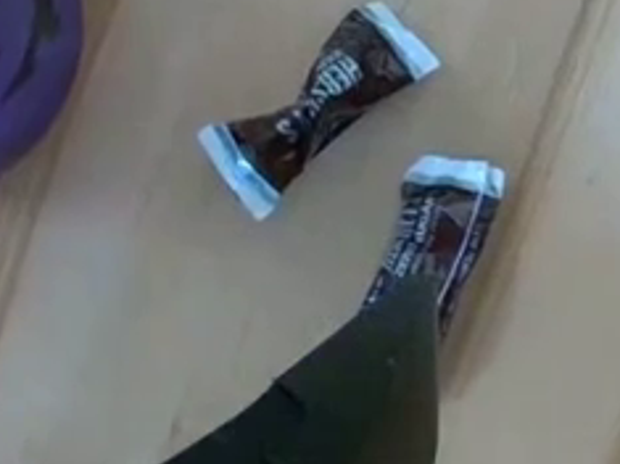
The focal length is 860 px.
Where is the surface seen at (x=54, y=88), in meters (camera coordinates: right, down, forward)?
(-0.078, -0.045, 0.282)

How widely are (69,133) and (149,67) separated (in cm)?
3.4

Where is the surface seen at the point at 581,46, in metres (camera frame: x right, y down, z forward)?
(0.084, -0.057, 0.251)

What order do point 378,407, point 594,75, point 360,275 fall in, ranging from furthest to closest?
point 360,275
point 594,75
point 378,407

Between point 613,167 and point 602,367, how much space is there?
0.062 m

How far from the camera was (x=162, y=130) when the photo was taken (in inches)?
11.26

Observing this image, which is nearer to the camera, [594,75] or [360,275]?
[594,75]

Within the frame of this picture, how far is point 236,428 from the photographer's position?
7.1 centimetres

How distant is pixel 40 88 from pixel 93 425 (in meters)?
0.109

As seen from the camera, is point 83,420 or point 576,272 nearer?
point 576,272

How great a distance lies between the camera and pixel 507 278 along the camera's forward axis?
262 millimetres

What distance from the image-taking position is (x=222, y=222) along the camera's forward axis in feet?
0.929

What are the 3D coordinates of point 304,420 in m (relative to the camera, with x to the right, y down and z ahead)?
(0.000, 0.015, 0.071)

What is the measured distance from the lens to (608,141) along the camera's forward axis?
251mm

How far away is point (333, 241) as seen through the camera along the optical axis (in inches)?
10.82

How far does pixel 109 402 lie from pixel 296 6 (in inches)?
5.55

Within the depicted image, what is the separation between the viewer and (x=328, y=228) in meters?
0.275

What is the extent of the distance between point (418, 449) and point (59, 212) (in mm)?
228

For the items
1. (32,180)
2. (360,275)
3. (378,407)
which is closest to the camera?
(378,407)

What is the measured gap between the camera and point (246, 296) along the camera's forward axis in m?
0.283

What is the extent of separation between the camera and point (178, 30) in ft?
0.927

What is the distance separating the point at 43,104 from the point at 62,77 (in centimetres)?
1.0

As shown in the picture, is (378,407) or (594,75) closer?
(378,407)
